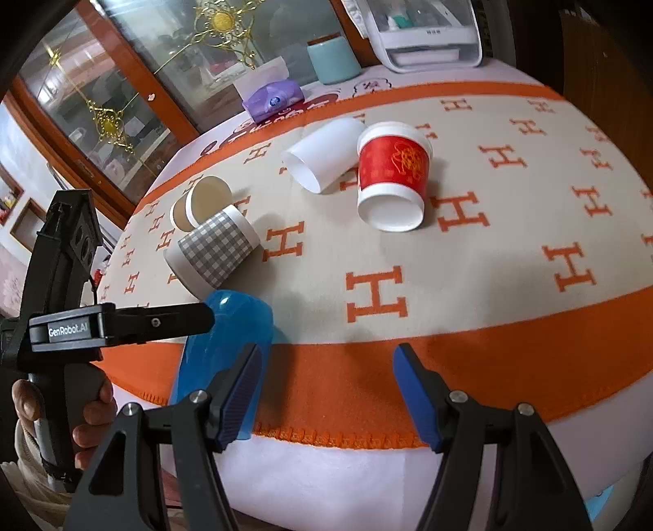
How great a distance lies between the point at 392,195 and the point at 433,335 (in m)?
0.102

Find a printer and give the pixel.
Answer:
(424, 36)

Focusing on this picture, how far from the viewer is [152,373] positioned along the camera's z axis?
9.37 inches

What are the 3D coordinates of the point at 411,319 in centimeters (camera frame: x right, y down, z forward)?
(6.0, 2.7, 16.9)

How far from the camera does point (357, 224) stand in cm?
22.9

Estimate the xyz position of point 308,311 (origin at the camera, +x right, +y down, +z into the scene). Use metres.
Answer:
(-0.015, 0.024, 0.204)

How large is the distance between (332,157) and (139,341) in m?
0.231

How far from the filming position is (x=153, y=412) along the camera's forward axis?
6.7 centimetres

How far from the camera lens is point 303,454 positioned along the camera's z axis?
14.8cm

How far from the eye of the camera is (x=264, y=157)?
0.373 metres

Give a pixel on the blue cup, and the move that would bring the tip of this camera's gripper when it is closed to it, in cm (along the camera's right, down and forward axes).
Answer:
(232, 331), offset (-6.5, -0.3, 2.9)

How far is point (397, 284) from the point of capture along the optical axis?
0.611 feet

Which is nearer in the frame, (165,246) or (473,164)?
(473,164)

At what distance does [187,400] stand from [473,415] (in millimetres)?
99

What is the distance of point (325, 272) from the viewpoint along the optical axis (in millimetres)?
216

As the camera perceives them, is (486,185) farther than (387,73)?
No

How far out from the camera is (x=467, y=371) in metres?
0.137

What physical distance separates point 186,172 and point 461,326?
0.656 metres

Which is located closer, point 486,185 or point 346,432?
point 346,432
